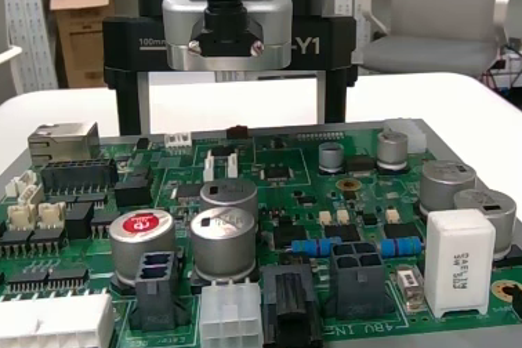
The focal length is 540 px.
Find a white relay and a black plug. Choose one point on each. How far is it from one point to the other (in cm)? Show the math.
White relay: pixel (460, 243), depth: about 13.0 cm
Black plug: pixel (292, 301), depth: about 12.2 cm
Offset in the image plane: about 4.2 cm
Depth offset = 13.0 - 12.2 = 0.8 cm
Straight-line distance = sqrt(offset in the image plane^2 + depth offset^2) = sqrt(4.2^2 + 0.8^2) = 4.3 cm
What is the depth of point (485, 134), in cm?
65.6
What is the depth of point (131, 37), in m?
0.235
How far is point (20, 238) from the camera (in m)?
0.173
